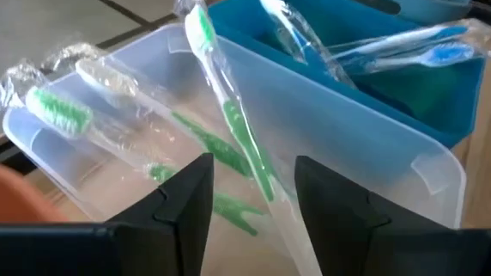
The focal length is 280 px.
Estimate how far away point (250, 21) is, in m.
0.261
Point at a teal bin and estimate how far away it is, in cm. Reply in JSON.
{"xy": [427, 99], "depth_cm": 24.1}
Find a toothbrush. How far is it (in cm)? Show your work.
Pixel: (112, 83)
Opposite edges: (76, 62), (246, 161)
Span in pixels = √((246 - 76)² + (161 - 62)²) = 197 px
Physical span ≈ 10.1 cm
Distance from the camera = focal length × physical span / span in pixels = 280 × 10.1 / 197 = 14.4 cm
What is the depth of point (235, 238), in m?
0.160
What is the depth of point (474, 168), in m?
0.217
